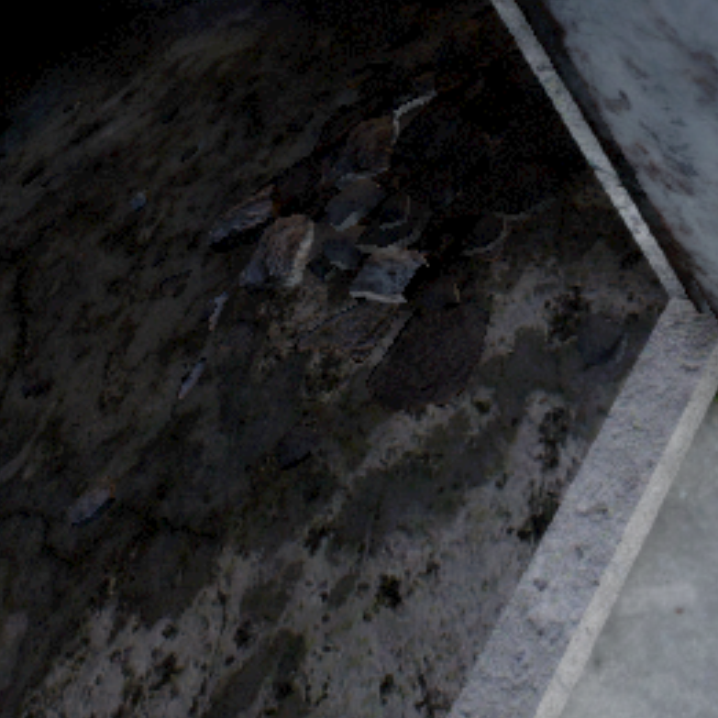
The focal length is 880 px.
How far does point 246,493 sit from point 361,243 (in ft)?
3.18

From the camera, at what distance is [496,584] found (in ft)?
7.72

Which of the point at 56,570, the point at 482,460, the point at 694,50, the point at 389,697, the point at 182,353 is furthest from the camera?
the point at 182,353

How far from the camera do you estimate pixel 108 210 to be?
524 cm

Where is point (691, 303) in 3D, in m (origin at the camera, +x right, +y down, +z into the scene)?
(0.95, -0.16, 2.44)

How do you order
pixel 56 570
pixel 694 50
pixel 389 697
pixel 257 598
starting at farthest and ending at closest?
1. pixel 56 570
2. pixel 257 598
3. pixel 389 697
4. pixel 694 50

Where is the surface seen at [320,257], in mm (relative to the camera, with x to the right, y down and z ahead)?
(-148, -436, 3615)

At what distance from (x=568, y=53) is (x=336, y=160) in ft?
7.51

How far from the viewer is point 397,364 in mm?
3017

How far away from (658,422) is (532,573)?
503 mm

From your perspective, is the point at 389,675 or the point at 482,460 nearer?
the point at 389,675

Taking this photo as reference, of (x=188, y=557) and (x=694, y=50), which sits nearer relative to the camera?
(x=694, y=50)

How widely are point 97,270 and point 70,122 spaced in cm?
241

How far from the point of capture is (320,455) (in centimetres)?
301

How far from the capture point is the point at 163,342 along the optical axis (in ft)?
13.1

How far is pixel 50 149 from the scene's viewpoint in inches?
257

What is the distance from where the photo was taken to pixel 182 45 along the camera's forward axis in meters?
6.34

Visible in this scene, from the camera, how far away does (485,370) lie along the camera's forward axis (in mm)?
2779

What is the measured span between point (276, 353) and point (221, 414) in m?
0.30

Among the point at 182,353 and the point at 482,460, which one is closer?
the point at 482,460

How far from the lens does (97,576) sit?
334 centimetres

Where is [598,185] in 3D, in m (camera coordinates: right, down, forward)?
(0.83, -0.61, 2.93)

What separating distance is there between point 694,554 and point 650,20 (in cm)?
134
